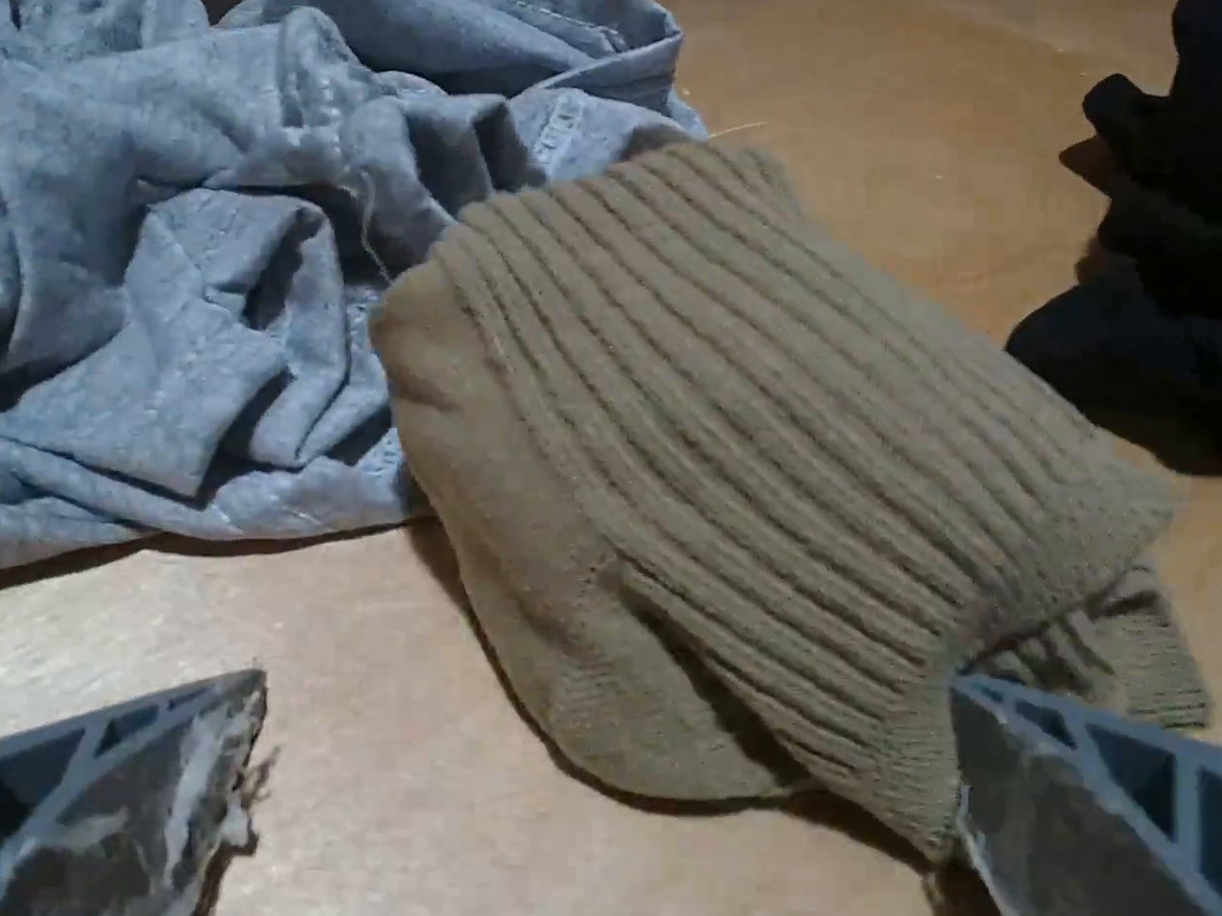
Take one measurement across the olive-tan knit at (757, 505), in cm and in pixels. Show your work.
Real span ≈ 7.5 cm
Endpoints: (491, 645), (1023, 367)
Apparent span = sqrt((1023 - 491)^2 + (645 - 367)^2) = 600 px
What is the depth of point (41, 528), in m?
0.13
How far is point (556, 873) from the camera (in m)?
0.11
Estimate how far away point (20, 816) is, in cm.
7.9
